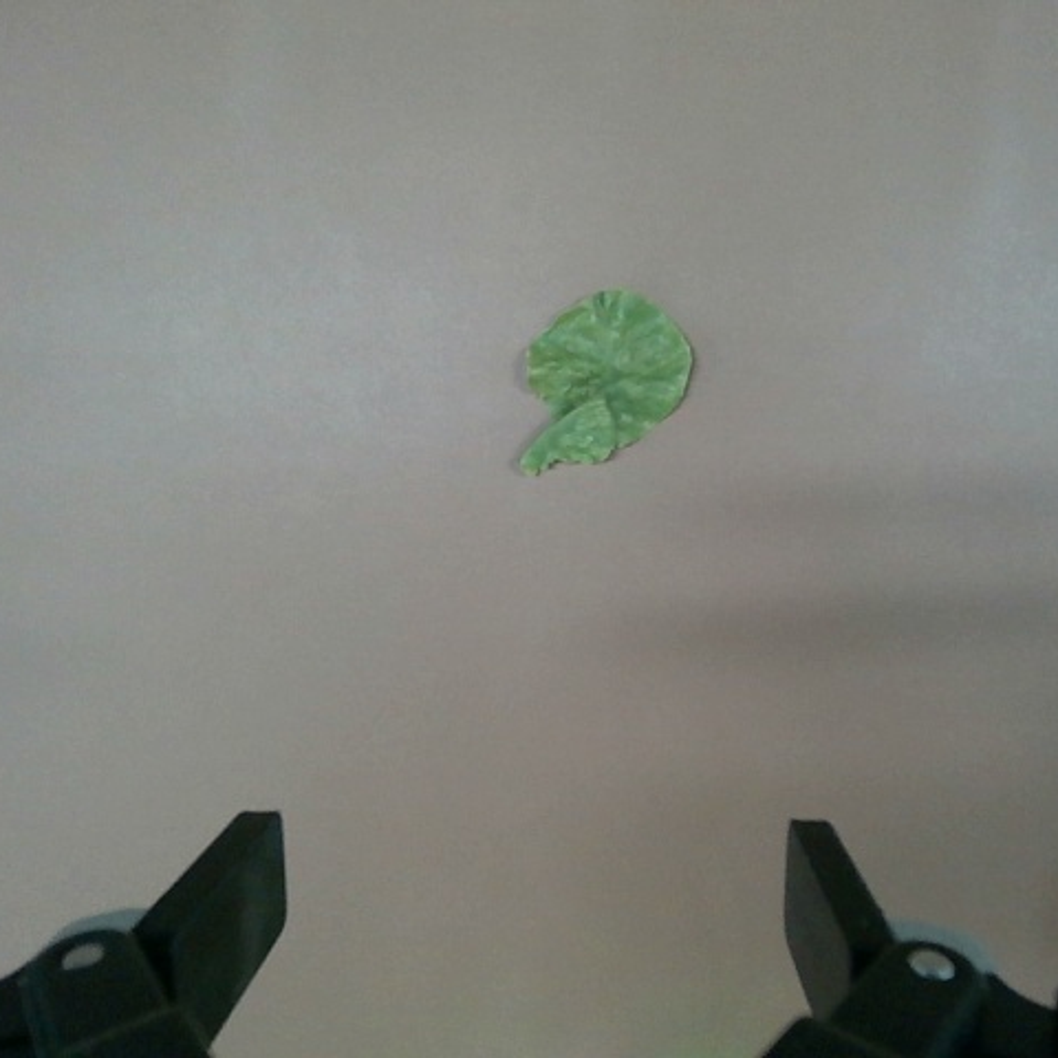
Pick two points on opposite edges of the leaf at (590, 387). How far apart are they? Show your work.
Real span: about 10.2 cm
Edge pixels: (544, 332), (636, 442)
Apparent span = sqrt((636 - 544)^2 + (442 - 332)^2) = 143 px
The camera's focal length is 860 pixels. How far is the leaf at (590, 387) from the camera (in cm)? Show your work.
Depth = focal length * real span / apparent span = 860 * 10.2 / 143 = 61.3 cm
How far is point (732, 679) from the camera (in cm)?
65.5
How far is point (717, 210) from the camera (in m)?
0.60
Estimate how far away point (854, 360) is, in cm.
62.0
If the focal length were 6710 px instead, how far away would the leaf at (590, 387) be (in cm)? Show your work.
Depth = focal length * real span / apparent span = 6710 * 10.2 / 143 = 478.6 cm
